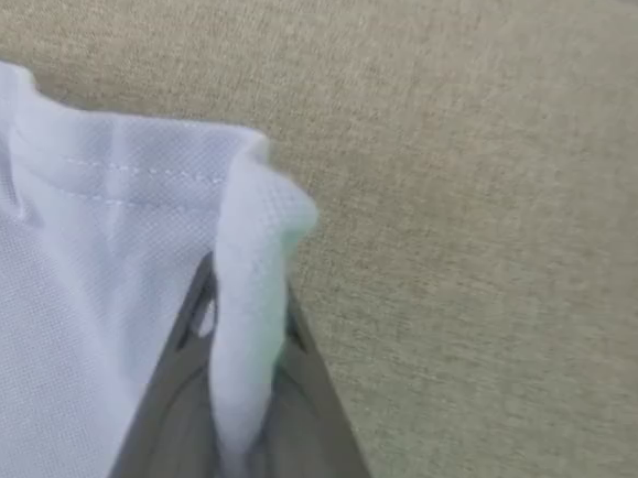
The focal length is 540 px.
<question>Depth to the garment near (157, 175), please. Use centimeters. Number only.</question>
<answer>14.9</answer>
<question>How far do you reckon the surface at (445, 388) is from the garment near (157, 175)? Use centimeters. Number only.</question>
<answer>9.9</answer>
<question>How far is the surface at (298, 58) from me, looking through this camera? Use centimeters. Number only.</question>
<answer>17.3</answer>
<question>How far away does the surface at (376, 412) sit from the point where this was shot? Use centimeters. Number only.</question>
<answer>15.5</answer>
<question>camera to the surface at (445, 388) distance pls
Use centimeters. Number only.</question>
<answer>15.8</answer>
